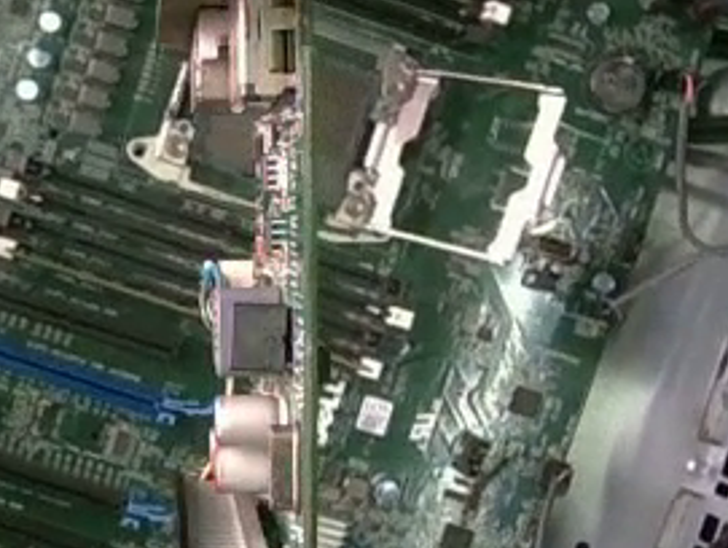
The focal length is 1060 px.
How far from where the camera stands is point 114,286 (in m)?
0.37

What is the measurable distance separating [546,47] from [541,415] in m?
0.14

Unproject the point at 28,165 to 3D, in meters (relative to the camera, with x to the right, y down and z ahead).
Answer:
(-0.119, -0.039, 0.365)

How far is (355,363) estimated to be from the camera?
0.38m

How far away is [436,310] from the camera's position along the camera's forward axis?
0.41 metres

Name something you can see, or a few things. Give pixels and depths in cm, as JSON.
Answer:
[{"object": "gpu", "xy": [261, 337], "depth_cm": 13.8}, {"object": "big green motherboard", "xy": [47, 261], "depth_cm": 35.4}]

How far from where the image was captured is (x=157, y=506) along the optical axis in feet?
1.27

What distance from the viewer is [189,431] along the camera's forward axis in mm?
391

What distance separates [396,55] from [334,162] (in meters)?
0.04

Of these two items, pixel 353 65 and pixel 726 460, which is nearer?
pixel 353 65

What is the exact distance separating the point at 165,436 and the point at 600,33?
222 mm

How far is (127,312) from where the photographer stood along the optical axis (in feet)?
1.26

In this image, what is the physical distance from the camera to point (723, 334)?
445 mm

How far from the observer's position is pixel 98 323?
1.253 feet

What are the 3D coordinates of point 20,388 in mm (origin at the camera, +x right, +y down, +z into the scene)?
(-128, 43, 380)

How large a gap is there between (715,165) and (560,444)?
0.416 ft

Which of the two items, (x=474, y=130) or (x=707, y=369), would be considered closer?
(x=474, y=130)

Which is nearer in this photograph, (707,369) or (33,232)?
(33,232)
